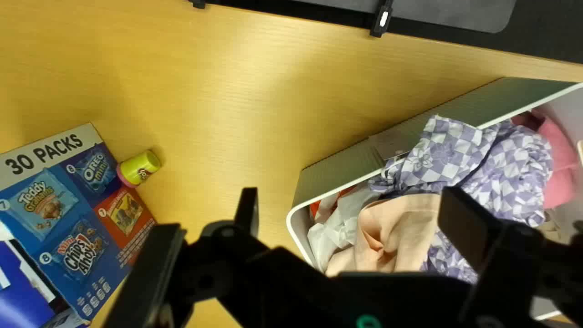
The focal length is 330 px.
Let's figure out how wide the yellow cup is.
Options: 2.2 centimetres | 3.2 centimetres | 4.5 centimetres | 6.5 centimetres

4.5 centimetres

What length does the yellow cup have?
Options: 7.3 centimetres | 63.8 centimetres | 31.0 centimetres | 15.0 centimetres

7.3 centimetres

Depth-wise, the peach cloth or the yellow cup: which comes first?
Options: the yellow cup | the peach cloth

the peach cloth

